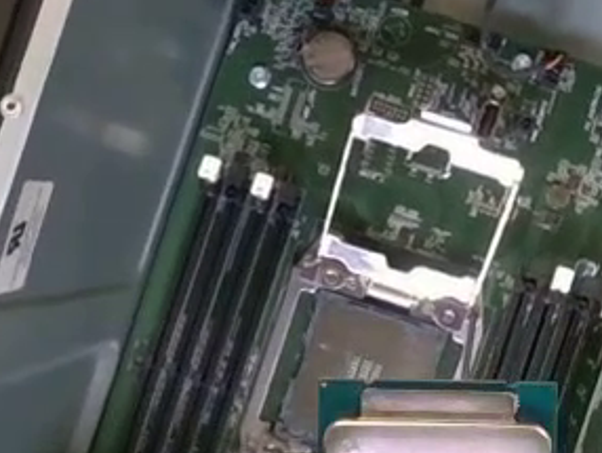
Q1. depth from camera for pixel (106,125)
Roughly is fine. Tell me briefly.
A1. Pixel (106,125) lies at roughly 245 mm from the camera.

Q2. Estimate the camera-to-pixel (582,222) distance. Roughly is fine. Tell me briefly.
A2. The camera sees pixel (582,222) at a depth of 308 mm.

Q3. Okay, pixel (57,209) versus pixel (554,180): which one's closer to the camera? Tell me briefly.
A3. Measured from the camera, the closer of pixel (57,209) and pixel (554,180) is pixel (57,209).

